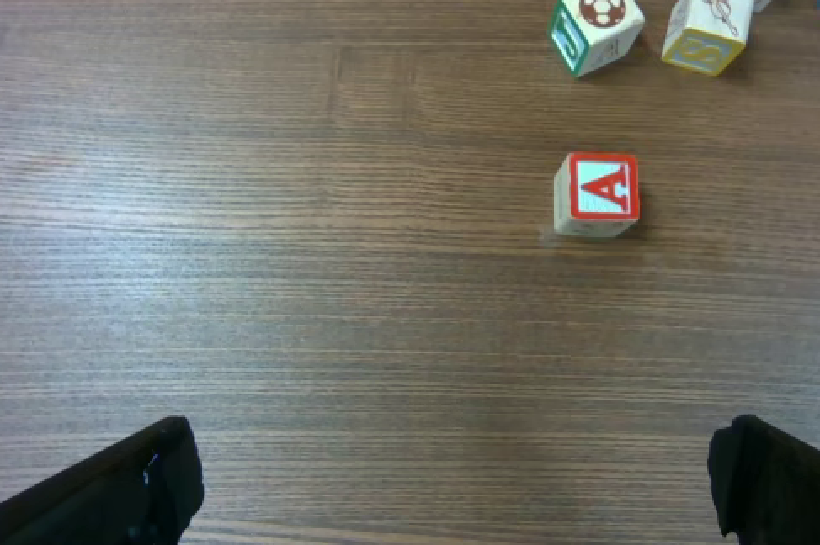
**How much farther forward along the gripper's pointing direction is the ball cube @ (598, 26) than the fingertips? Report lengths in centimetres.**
19

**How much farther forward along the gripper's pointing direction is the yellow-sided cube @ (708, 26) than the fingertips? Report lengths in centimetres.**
20

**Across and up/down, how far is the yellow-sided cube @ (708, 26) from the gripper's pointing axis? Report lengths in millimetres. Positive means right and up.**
(111, 57)

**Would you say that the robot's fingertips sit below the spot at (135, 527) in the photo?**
no

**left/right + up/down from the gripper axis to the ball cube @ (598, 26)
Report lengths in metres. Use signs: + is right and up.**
(0.06, 0.06)

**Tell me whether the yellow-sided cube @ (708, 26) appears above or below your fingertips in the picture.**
above

